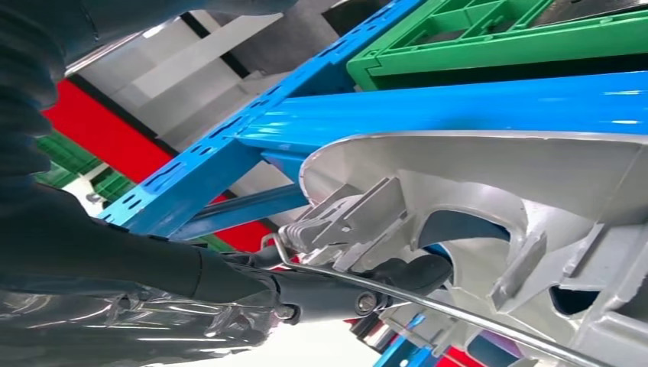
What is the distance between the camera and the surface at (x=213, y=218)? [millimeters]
Around 302 millimeters.

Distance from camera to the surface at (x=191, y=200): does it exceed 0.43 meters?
No

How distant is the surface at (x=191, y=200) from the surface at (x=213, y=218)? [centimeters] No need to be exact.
Estimated: 3 centimeters.

